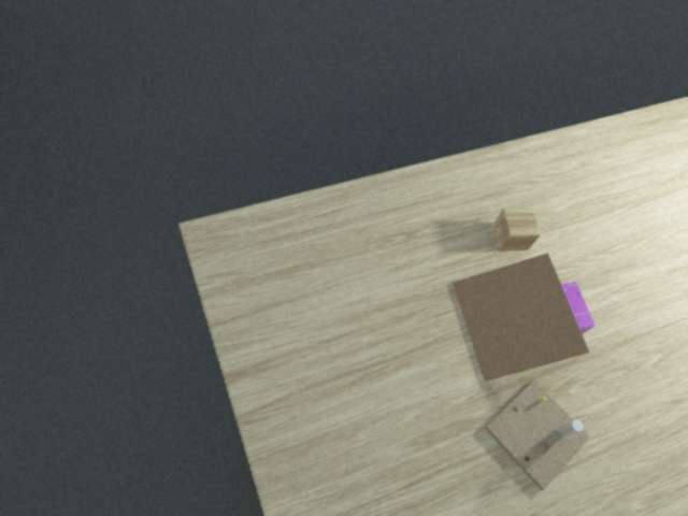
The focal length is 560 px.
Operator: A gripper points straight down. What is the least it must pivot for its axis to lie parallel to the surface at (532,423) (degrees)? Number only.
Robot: 90
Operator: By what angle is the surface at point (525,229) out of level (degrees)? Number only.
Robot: 1
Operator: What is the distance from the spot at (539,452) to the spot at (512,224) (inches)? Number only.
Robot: 11.3
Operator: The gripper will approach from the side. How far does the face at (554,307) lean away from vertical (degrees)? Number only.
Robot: 65
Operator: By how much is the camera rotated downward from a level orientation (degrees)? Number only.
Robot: 61
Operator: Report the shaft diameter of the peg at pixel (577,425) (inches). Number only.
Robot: 0.5
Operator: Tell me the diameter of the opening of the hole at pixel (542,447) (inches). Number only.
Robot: 0.5
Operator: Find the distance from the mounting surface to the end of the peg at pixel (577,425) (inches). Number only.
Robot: 1.7
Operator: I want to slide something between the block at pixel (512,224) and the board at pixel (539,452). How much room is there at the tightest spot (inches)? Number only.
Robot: 7.1
